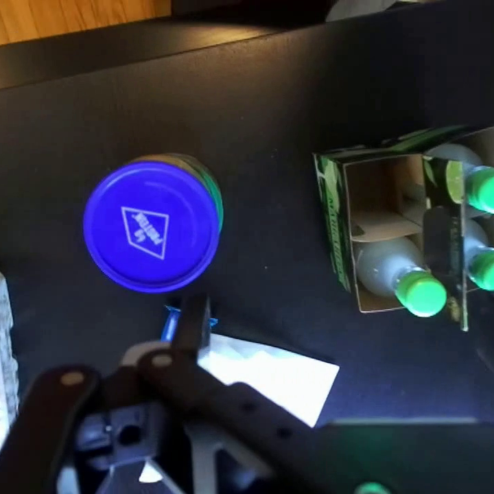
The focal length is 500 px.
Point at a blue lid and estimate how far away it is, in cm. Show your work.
Location: (149, 210)
Edges: (84, 227), (217, 227)
Span in pixels = 217 - 84 = 133 px
True span ~ 8.7 cm
Distance from the camera = focal length * true span / span in pixels = 500 * 8.7 / 133 = 32.7 cm
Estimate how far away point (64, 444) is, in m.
0.09
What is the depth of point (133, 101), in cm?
43.3
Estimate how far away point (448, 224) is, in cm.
31.7
